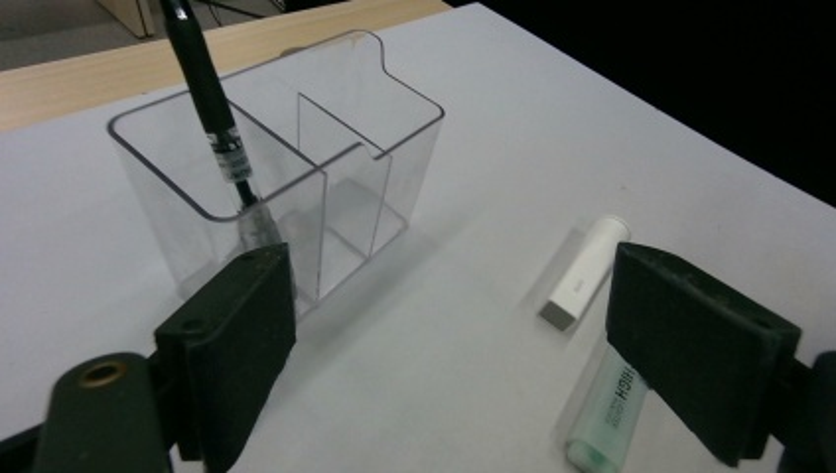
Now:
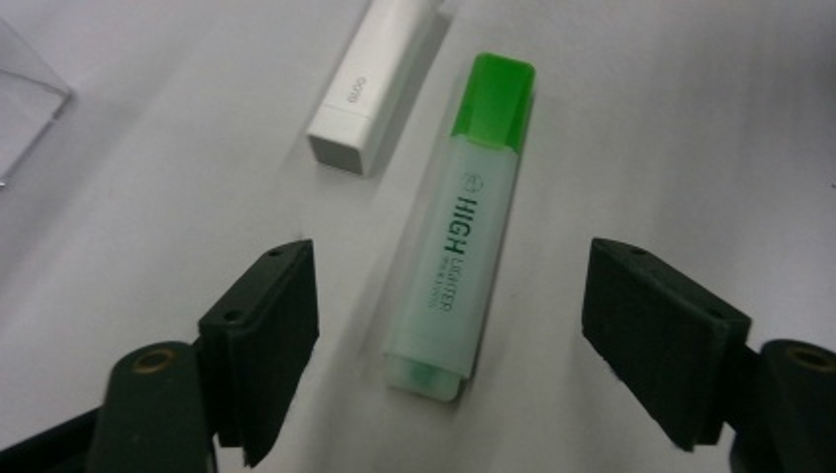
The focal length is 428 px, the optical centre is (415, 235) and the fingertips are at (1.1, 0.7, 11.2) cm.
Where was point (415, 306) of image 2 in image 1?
[596, 420]
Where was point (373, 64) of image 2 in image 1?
[589, 274]
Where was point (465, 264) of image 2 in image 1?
[626, 406]
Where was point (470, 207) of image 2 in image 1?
[630, 375]
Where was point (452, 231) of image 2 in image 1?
[620, 385]
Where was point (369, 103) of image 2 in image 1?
[585, 295]
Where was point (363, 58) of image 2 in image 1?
[583, 269]
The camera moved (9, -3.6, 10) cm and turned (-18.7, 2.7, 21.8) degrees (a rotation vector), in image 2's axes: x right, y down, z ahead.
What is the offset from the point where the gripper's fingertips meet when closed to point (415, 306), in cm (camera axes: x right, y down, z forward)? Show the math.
In image 1: (596, 420)
Lens distortion: small
With the camera's turn undone = (596, 420) rotated by (18.7, -2.7, -21.8) degrees = (590, 202)
Disparity in x = 590 − 415 = 175 px
Pixels from centre = 590 − 415 = 175 px
Depth = (focal length × move right − pixels from centre × move ahead) ÷ disparity = (428 × 9 − 175 × 10) ÷ 175 = (3852 − 1750) ÷ 175 = 2102 ÷ 175 = 12.0 cm
Right of the camera = (x − centre x) × depth ÷ focal length = (415 − 415) × 12.0 ÷ 428 = 0.0 cm
Down from the camera = (y − centre y) × depth ÷ focal length = (306 − 235) × 12.0 ÷ 428 = 2.0 cm
From the fingertips = (right, down, depth) − fingertips = (0.0, 2.0, 12.0) − (1.1, 0.7, 11.2) = (-1.1, 1.3, 0.8) cm
Would the fingertips close on that exact spot? maybe
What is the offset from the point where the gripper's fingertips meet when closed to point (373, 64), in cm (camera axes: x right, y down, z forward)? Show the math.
In image 1: (589, 274)
Lens distortion: small
With the camera's turn undone = (589, 274) rotated by (18.7, -2.7, -21.8) degrees = (549, 69)
Disparity in x = 549 − 373 = 176 px
Pixels from centre = 549 − 415 = 134 px
Depth = (focal length × move right − pixels from centre × move ahead) ÷ disparity = (428 × 9 − 134 × 10) ÷ 176 = (3852 − 1340) ÷ 176 = 2512 ÷ 176 = 14.3 cm
Right of the camera = (x − centre x) × depth ÷ focal length = (373 − 415) × 14.3 ÷ 428 = -1.4 cm
Down from the camera = (y − centre y) × depth ÷ focal length = (64 − 235) × 14.3 ÷ 428 = -5.7 cm
From the fingertips = (right, down, depth) − fingertips = (-1.4, -5.7, 14.3) − (1.1, 0.7, 11.2) = (-2.5, -6.4, 3.1) cm
Would the fingertips close on that exact spot? no
